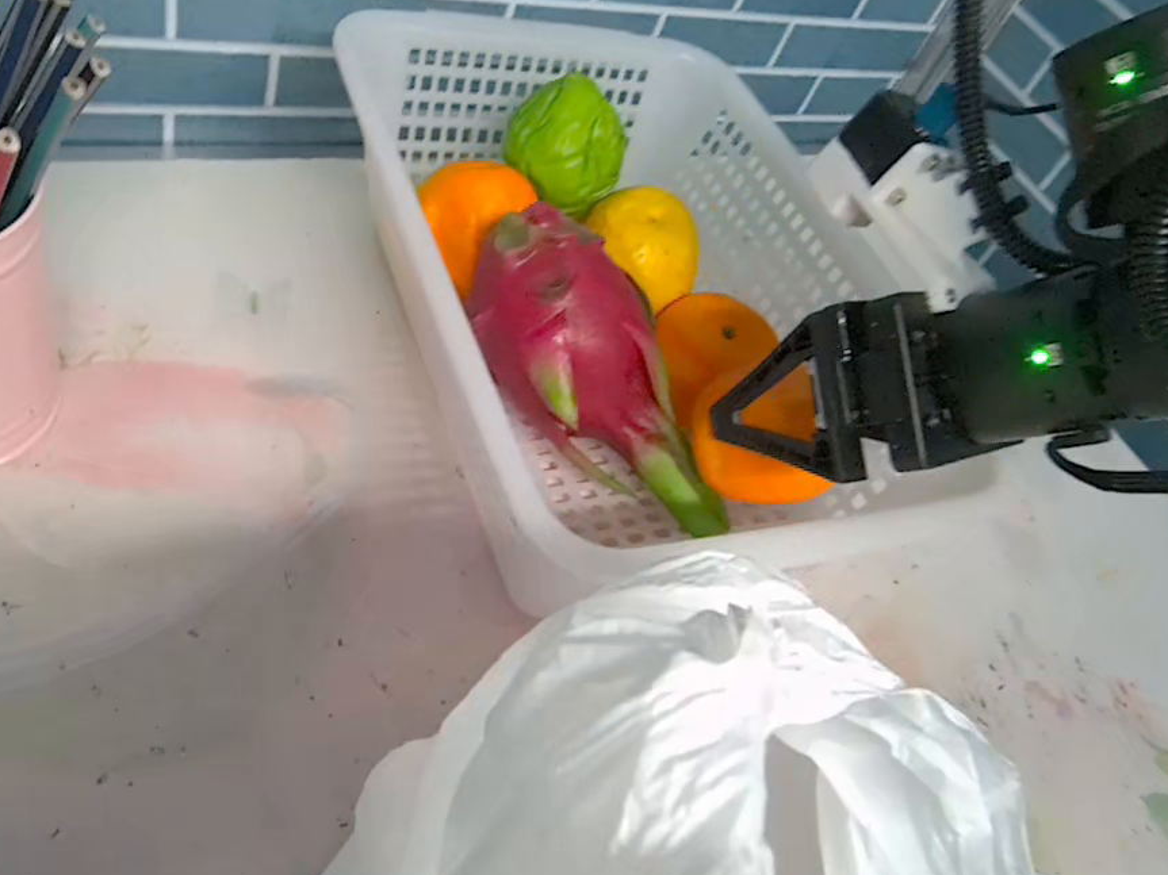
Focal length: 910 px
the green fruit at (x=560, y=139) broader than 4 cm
yes
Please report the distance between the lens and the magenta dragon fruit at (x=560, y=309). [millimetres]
approximately 430 mm
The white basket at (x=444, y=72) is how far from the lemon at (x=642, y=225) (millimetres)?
approximately 144 mm
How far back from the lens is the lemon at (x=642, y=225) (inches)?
approximately 20.2 in
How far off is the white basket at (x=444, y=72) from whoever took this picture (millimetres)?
approximately 531 mm
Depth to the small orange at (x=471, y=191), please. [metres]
approximately 0.483 m
